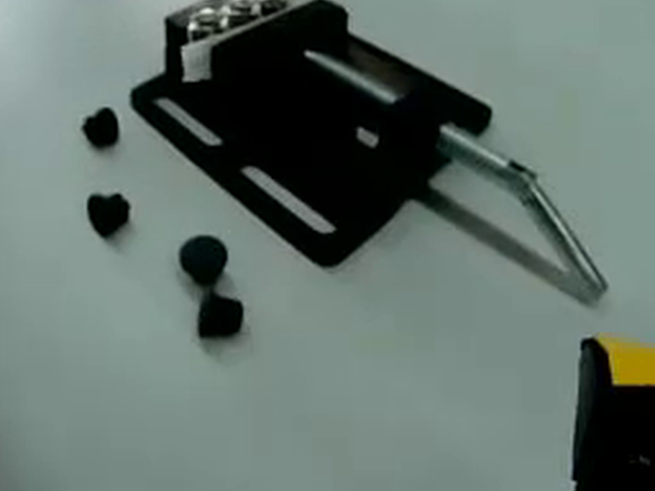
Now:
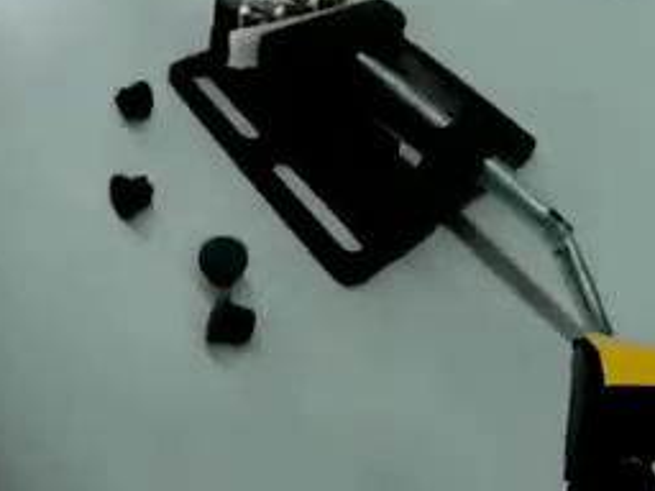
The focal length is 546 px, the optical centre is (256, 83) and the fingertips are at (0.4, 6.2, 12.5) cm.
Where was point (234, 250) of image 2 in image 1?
[214, 248]
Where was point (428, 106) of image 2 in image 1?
[379, 88]
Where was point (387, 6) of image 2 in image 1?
[329, 5]
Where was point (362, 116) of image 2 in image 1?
[318, 108]
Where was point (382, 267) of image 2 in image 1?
[358, 245]
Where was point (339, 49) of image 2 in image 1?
[287, 50]
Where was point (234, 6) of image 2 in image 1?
[182, 24]
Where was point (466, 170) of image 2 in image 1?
[426, 143]
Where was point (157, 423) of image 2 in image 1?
[159, 421]
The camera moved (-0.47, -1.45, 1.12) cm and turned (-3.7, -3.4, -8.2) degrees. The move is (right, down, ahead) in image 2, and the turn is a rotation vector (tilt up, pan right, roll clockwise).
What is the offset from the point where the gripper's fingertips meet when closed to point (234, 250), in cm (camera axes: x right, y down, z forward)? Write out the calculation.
Same point in image 1: (214, 248)
Lens distortion: small
With the camera's turn undone = (214, 248) rotated by (3.7, 3.4, 8.2) degrees = (227, 205)
Disparity in y = 205 - 250 = -45 px
Pixels from centre = 205 - 83 = 122 px
Depth = (focal length * move down - pixels from centre * move ahead) / disparity = (546 * (-1.45) - 122 * 1.12) / (-45) = (-791.7 - 136.64) / (-45) = -928.34 / (-45) = 20.6 cm
Right of the camera: about -0.8 cm
Down from the camera: about 6.5 cm
Offset = (right, down, depth) - fingertips = (-0.8, 6.5, 20.6) - (0.4, 6.2, 12.5) = (-1.2, 0.3, 8.1) cm
Between the fingers? no
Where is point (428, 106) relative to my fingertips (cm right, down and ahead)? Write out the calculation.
Same point in image 1: (379, 88)
Lens distortion: small
With the camera's turn undone = (379, 88) rotated by (3.7, 3.4, 8.2) degrees = (414, 73)
Disparity in y = 73 - 106 = -33 px
Pixels from centre = 73 - 83 = -10 px
Depth = (focal length * move down - pixels from centre * move ahead) / disparity = (546 * (-1.45) - (-10) * 1.12) / (-33) = (-791.7 - (-11.2)) / (-33) = -780.5 / (-33) = 23.7 cm
Right of the camera: about 7.7 cm
Down from the camera: about 1.0 cm
Offset = (right, down, depth) - fingertips = (7.7, 1.0, 23.7) - (0.4, 6.2, 12.5) = (7.3, -5.2, 11.2) cm
Between the fingers? no
